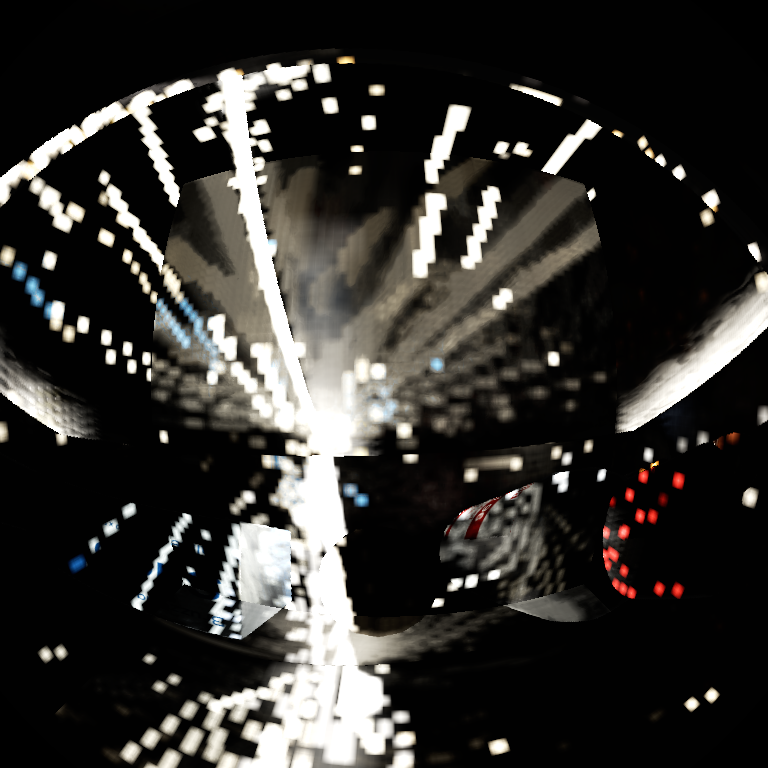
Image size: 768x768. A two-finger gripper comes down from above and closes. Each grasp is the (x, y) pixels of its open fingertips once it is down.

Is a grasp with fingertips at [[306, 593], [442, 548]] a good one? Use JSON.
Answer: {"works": false, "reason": "blocked"}

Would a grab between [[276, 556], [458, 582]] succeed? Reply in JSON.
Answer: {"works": false, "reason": "blocked"}

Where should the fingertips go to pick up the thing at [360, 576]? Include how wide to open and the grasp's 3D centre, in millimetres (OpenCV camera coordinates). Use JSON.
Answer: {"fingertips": [[352, 657], [394, 483]], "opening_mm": 89, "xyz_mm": [-5, 86, 115]}

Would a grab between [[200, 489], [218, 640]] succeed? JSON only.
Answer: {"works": true}

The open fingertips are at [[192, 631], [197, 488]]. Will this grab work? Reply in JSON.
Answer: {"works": true}

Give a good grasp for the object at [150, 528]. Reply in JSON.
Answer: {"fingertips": [[164, 481], [171, 628]]}

